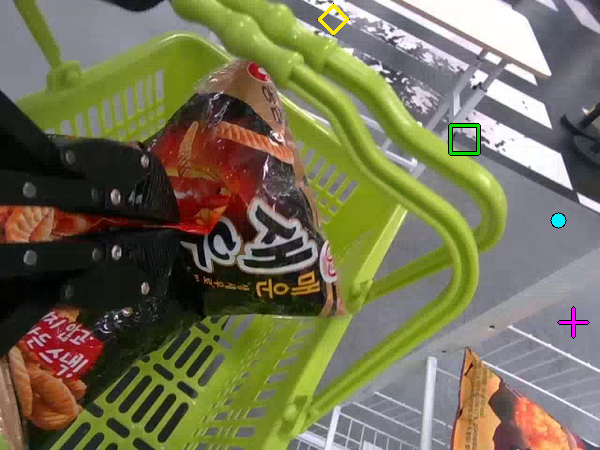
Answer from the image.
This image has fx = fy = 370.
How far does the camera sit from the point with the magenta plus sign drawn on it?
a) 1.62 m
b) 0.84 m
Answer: a
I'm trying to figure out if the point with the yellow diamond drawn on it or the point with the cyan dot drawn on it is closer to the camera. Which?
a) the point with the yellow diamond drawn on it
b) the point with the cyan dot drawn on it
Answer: b
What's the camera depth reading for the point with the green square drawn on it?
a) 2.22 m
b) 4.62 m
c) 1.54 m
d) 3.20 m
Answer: a
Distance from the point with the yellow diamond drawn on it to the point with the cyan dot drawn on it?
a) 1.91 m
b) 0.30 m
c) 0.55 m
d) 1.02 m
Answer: a
